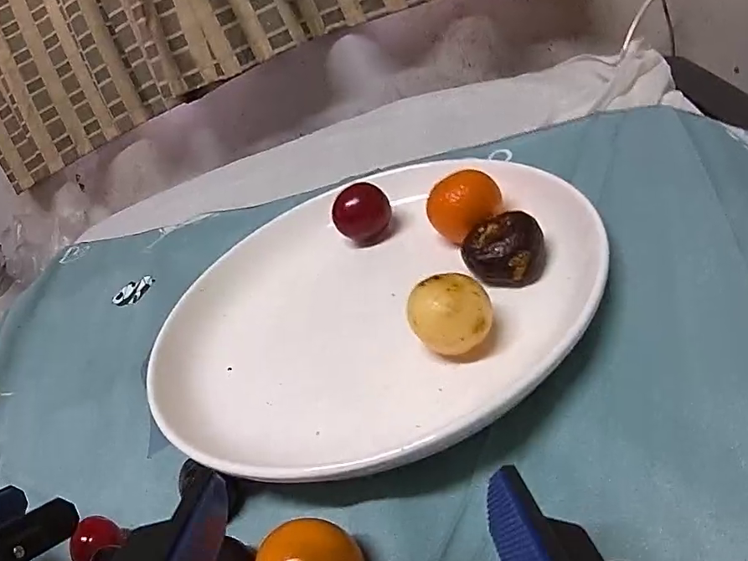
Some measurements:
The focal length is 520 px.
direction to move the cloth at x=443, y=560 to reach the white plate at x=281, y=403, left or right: left
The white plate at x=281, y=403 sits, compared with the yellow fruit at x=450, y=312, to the left in the photo.
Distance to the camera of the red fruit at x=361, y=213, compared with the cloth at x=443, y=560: farther.
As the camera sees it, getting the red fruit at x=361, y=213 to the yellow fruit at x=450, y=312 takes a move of 1.5 inches to the right, 2.8 inches down and 4.1 inches back.
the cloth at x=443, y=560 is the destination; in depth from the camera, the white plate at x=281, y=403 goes closer
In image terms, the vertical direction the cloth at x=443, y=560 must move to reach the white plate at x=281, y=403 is up.
